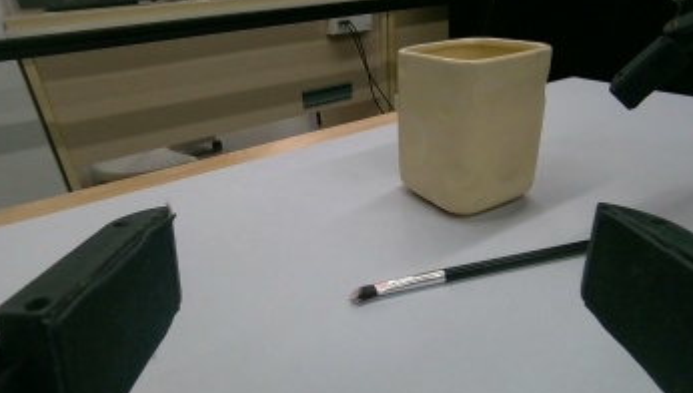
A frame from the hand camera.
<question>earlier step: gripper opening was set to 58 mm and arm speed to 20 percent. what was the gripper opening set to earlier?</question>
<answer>58 mm</answer>
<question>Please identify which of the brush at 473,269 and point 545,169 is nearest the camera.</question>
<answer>Should be the brush at 473,269.</answer>
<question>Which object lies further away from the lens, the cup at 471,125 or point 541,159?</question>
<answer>I'd go with point 541,159.</answer>
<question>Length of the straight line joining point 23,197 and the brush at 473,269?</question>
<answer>Roughly 138.3 centimetres in a straight line.</answer>
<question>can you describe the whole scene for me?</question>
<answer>two dark gripper fingers reach in from the lower left and right over a pale tabletop. a squarish cream cup stands toward the back, with a slim brush lying in front of it. behind the table there's a beige panel with some dark cables hanging down.</answer>
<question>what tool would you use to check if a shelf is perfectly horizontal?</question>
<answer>a spirit level</answer>
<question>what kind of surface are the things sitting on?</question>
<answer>they're on a plain, light grey-white tabletop.</answer>
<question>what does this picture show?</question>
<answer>a robot gripper's view of a pale yellow cup and a thin black-handled brush on a light table.</answer>
